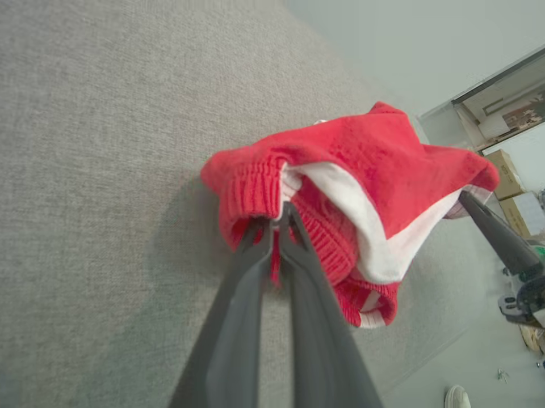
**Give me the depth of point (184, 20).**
0.196m

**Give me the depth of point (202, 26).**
0.208m

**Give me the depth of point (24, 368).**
0.094m

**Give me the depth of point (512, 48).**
0.912m

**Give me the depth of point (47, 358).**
0.099m

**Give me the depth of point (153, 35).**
0.171m

